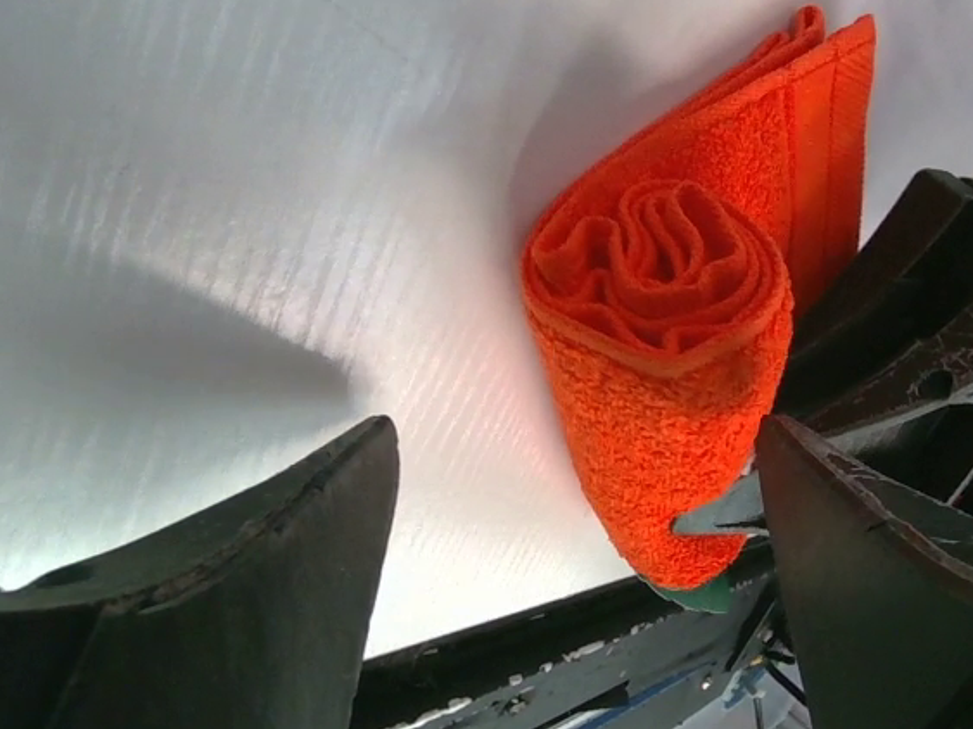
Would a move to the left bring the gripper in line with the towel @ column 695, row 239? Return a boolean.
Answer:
False
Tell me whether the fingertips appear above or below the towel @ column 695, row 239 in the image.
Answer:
The fingertips appear below the towel @ column 695, row 239 in the image.
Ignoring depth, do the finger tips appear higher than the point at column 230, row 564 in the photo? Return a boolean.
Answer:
True.
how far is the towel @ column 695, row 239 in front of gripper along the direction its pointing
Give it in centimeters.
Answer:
Close to 3.6 cm.
